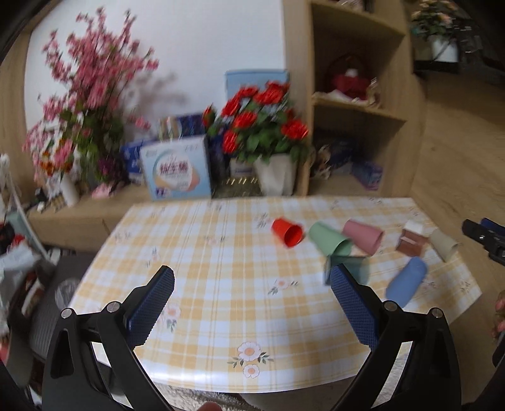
If the red cup at column 286, row 230 and the pink cup at column 367, row 237 are sorted by x with reverse=False, which ends up last, the red cup at column 286, row 230 or the pink cup at column 367, row 237?
the pink cup

Is it wrong to say that the red cup at column 286, row 230 sits left of the pink cup at column 367, row 237 from the camera's point of view?
no

If this photo were printed on thin paper, held up to a light and viewed from the back, on which side would the green cup at column 330, row 242 be: right or left?
left

